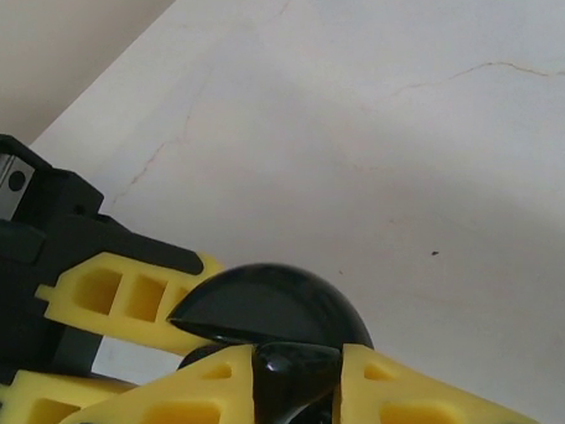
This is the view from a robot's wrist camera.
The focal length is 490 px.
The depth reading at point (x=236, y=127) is 15.6 inches.
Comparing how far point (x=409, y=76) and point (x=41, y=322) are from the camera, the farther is point (x=409, y=76).
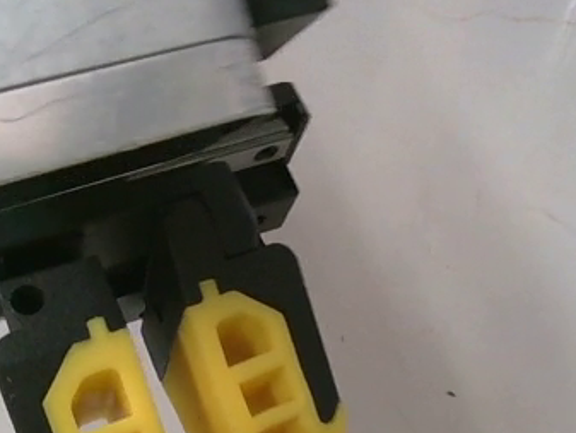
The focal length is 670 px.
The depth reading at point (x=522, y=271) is 14.0 inches.
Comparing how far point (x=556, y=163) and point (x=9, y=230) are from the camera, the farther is point (x=556, y=163).
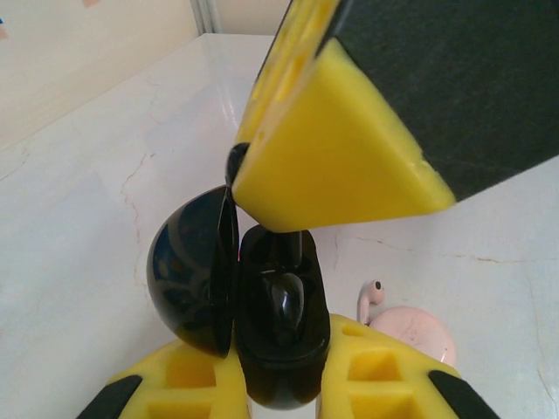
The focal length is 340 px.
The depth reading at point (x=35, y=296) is 10.8 inches.
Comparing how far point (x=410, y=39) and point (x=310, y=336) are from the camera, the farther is point (x=310, y=336).
